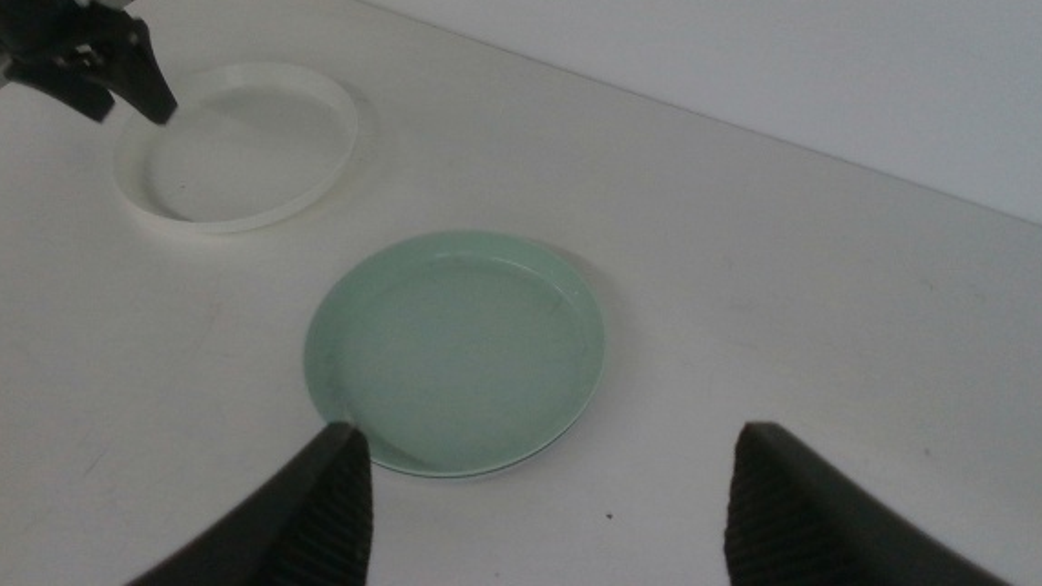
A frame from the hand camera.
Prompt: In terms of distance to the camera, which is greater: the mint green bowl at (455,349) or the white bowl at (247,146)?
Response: The white bowl.

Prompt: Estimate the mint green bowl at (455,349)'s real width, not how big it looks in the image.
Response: 184 mm.

